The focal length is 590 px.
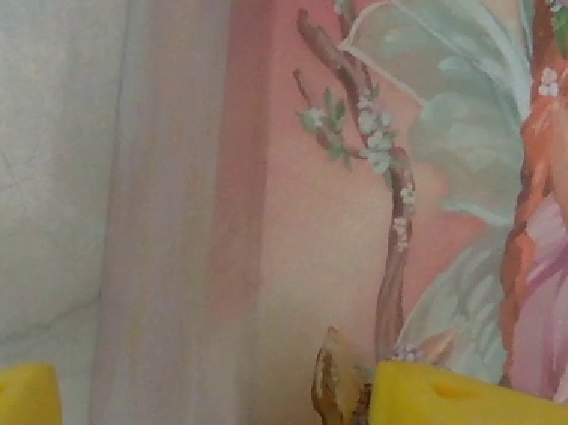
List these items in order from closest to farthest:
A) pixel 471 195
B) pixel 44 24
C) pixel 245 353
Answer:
pixel 245 353 < pixel 471 195 < pixel 44 24

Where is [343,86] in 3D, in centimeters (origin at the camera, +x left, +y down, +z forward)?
(-0.9, -1.9, 9.0)

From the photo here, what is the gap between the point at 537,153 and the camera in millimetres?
115

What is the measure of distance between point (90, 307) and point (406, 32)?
0.11 m

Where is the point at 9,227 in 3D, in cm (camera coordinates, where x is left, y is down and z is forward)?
(7.0, 0.4, 14.4)

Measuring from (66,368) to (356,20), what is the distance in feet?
0.39

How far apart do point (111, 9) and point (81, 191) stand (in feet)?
0.16

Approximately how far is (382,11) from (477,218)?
0.04m

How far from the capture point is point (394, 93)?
0.316 ft

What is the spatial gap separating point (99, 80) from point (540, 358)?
0.12 m

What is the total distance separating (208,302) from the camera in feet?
0.29

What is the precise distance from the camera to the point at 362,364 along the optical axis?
0.306ft

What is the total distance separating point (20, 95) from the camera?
142mm

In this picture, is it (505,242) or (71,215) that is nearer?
(505,242)

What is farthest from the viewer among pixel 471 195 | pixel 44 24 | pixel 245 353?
pixel 44 24

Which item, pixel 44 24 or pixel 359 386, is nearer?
pixel 359 386

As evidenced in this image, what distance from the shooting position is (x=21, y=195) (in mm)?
145

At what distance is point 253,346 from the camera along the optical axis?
0.08 m

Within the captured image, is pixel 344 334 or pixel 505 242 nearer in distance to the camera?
pixel 344 334

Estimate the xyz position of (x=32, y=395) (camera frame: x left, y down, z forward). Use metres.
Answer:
(0.034, 0.025, 0.078)

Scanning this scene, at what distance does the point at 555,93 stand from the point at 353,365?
66 millimetres

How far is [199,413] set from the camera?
89mm

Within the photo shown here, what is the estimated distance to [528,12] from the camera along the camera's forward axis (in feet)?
0.37
